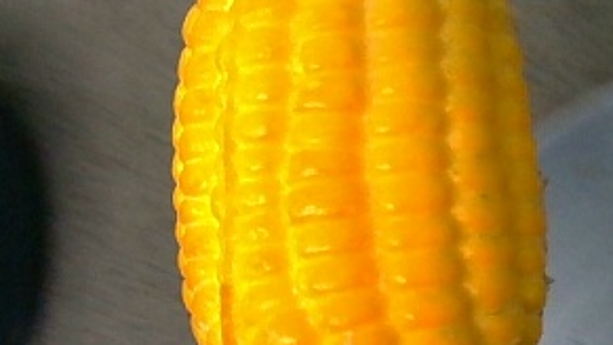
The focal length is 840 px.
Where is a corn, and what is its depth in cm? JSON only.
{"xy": [359, 190], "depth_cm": 7.9}
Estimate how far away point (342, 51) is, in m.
0.083
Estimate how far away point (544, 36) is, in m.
0.200
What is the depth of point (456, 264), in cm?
7.8
